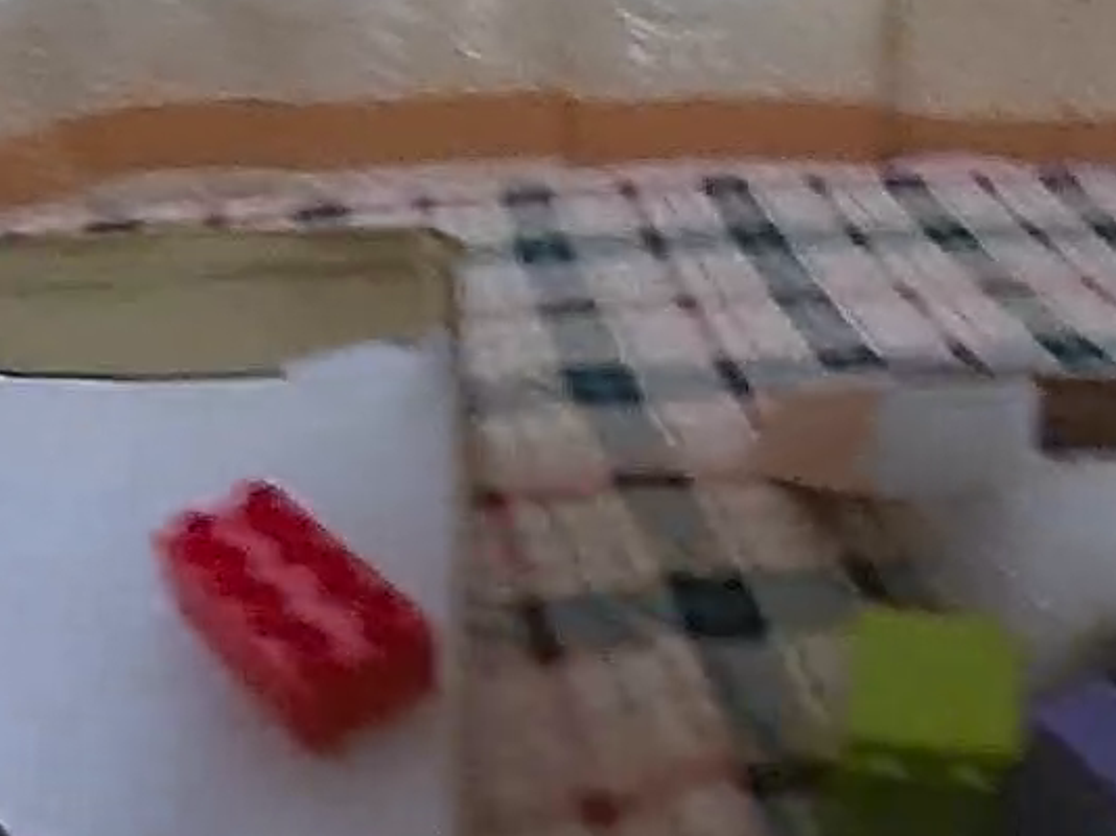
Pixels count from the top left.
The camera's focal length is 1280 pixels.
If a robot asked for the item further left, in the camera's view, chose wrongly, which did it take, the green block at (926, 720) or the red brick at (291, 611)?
the green block
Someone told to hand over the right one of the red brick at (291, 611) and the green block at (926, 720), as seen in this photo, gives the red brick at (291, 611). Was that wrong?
yes
